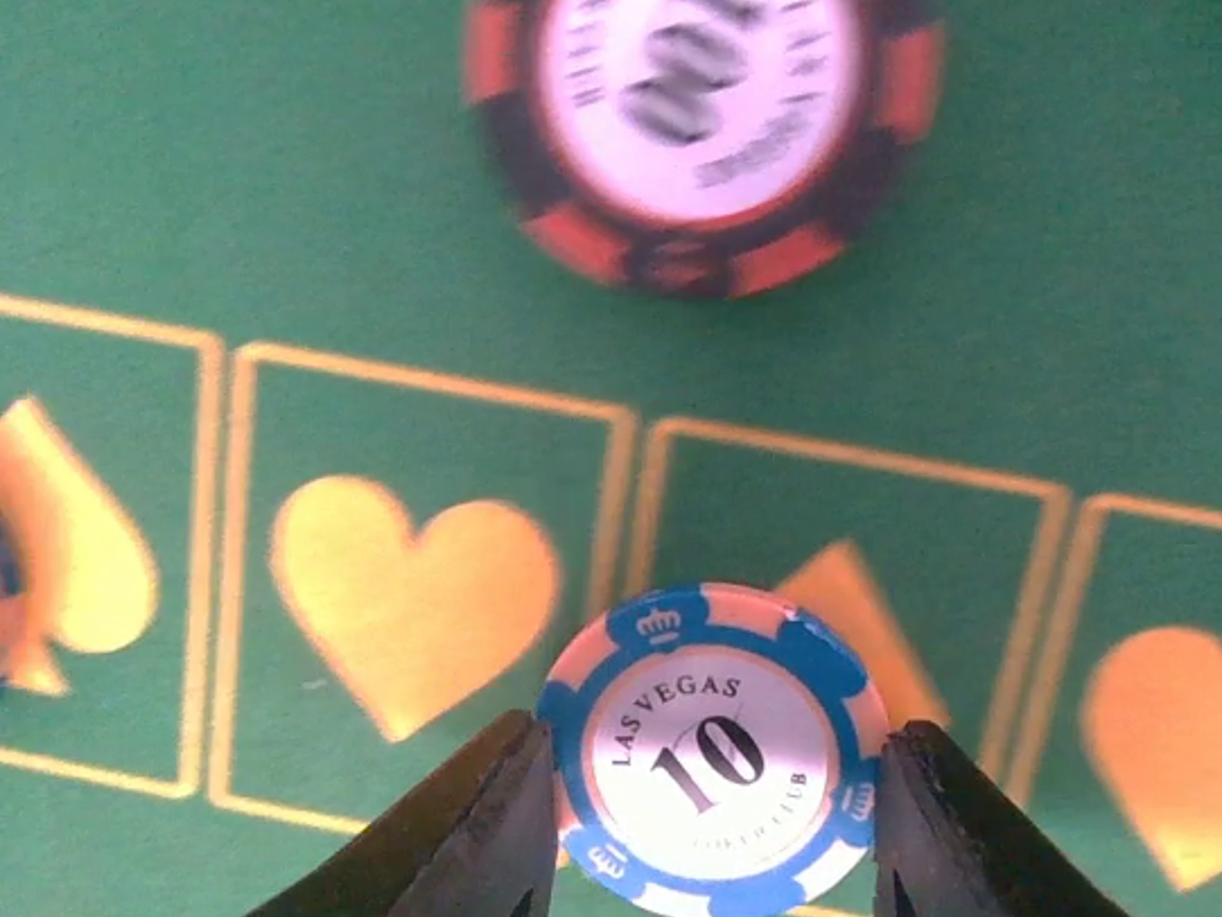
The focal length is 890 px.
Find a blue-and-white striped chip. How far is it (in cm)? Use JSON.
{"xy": [721, 726], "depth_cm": 8.9}
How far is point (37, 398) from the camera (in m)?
0.097
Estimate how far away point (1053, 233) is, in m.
0.086
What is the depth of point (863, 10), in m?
0.073
